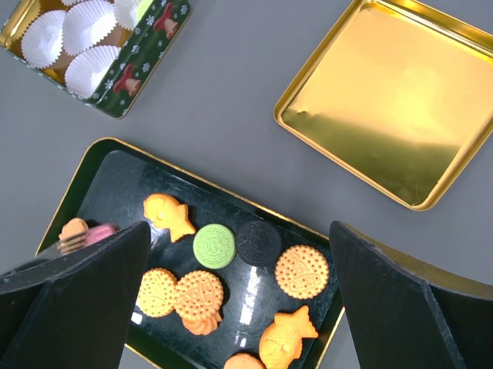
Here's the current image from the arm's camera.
Input: Would cropping away the left half of this picture keep the white paper cup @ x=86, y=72 in view?
Output: No.
Input: Going sideways from the right border of the picture to the white paper cup, would the path cross the round orange cookie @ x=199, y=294's horizontal position?
Output: Yes.
Input: Does hugging the right side of the frame give less or more clearance from the black tray @ x=115, y=177 than hugging the left side?
Output: More.
Input: A scanner reads this picture one horizontal line at a time, beginning with the bottom line. Which of the white paper cup or the round orange cookie does it reach first?
Output: The round orange cookie.
Input: Rejecting the object shown higher in the frame, which of the round orange cookie or the white paper cup would be chosen?
Output: The round orange cookie.
